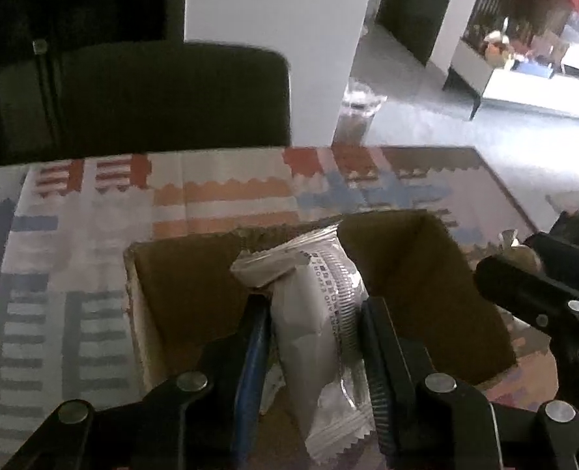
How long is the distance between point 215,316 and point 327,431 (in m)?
0.243

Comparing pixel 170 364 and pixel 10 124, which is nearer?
pixel 170 364

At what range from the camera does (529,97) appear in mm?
2120

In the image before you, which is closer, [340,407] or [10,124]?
[340,407]

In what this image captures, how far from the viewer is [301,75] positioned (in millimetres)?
1346

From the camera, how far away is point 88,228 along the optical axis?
1.435 feet

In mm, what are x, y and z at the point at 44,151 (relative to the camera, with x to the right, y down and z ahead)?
(-1025, -327, 1416)

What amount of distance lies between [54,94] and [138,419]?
1.539 m

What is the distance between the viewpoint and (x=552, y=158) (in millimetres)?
2109

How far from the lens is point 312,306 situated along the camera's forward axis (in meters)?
0.109

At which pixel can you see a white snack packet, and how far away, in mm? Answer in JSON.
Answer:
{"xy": [320, 325], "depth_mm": 108}

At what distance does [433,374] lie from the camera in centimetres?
8.2

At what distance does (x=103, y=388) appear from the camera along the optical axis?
32.5cm

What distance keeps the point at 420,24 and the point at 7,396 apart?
323.5 centimetres

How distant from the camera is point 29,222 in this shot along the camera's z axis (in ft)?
1.394

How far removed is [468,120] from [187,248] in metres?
2.365

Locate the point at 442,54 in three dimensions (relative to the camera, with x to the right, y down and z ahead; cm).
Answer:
(104.5, -123.6, 240.7)

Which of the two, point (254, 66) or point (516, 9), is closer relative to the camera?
point (254, 66)
